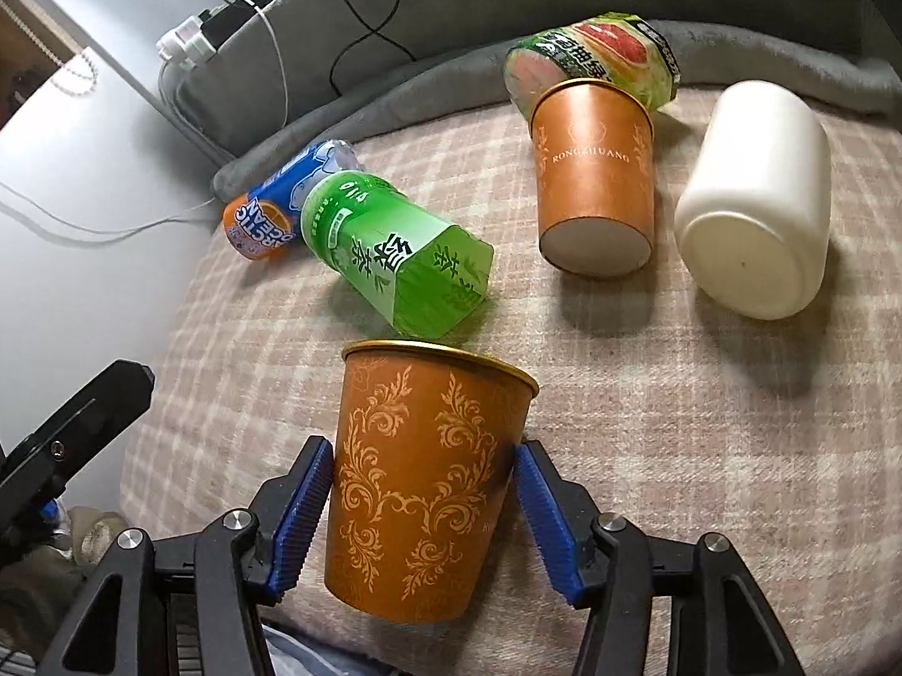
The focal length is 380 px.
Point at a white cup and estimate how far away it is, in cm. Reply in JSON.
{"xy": [739, 244], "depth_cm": 9.6}
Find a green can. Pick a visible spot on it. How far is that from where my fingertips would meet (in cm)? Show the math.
Where the fingertips would meet: at (422, 454), depth ~ 12.9 cm
Green can: at (419, 266), depth ~ 16.3 cm
Forward = object depth - fingertip depth = 16.3 - 12.9 = 3.4 cm
Right of the fingertips ~ -0.1 cm
Down from the fingertips ~ -7.2 cm
Total distance = sqrt(forward**2 + right**2 + down**2) = sqrt(3.4**2 + (-0.1)**2 + (-7.2)**2) = 8.0 cm
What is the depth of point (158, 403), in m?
0.337
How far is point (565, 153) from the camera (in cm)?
14.3
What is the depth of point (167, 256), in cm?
46.9
